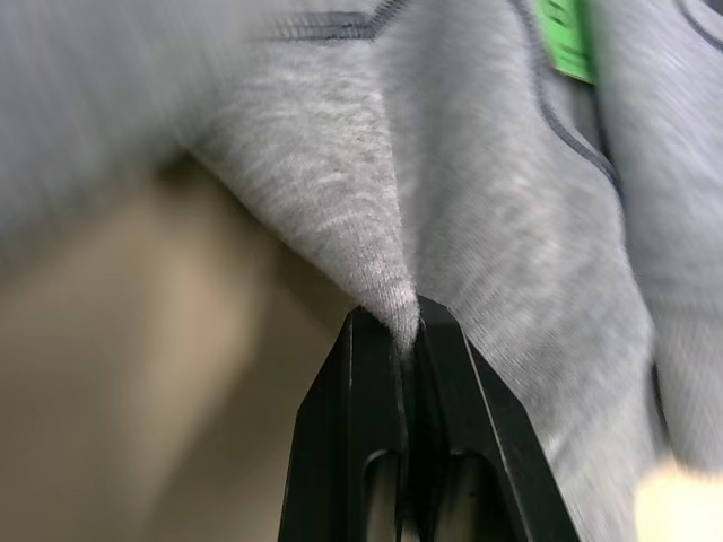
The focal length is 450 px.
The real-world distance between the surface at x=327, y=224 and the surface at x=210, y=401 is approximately 4.4 centimeters.
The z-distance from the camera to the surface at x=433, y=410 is 6.5 centimeters.
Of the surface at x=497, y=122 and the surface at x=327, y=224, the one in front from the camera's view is the surface at x=327, y=224.
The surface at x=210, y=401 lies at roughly 9.1 centimeters from the camera.
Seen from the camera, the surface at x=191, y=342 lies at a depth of 9.2 centimeters.
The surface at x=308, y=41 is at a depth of 9.1 centimeters.
